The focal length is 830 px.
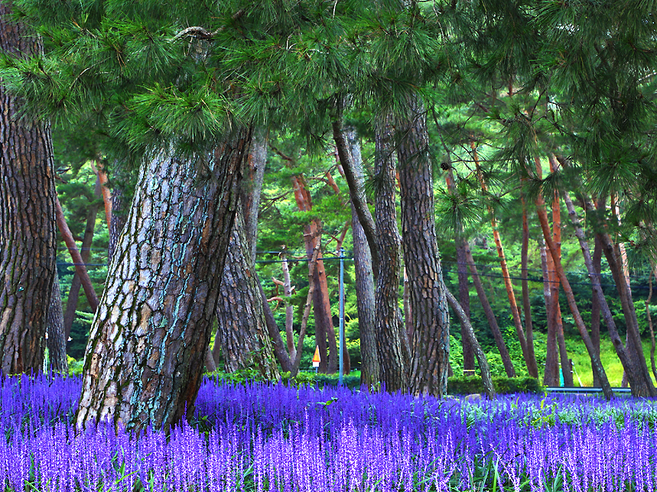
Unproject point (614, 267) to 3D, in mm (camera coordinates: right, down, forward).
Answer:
(4618, 362, 13821)

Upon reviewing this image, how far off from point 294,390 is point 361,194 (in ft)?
7.84

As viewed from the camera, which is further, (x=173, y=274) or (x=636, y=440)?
(x=173, y=274)

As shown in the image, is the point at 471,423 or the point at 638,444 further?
the point at 471,423

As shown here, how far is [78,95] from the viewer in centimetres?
399

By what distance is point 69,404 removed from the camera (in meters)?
5.41

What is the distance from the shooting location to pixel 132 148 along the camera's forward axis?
14.7 ft

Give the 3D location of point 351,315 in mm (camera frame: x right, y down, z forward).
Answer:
(904, 2823, 33455)

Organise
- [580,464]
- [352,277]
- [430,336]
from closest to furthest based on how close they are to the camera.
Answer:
[580,464], [430,336], [352,277]

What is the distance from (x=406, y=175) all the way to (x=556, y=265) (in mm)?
11164

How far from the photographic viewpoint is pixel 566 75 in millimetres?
4836

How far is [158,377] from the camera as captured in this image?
468 centimetres

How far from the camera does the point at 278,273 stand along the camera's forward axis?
26985 mm

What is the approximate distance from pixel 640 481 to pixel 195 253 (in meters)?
2.60

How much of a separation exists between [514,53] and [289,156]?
48.5ft

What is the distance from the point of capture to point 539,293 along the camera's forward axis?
3687cm

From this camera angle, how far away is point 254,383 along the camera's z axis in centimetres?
774

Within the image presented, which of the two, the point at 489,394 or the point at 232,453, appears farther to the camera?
the point at 489,394

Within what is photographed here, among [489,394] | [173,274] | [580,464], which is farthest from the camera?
[489,394]

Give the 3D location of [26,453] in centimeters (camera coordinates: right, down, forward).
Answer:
(-135, 93, 359)

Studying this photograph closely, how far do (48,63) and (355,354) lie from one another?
31370 mm

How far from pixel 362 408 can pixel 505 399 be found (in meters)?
2.62

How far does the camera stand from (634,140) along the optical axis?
527 centimetres
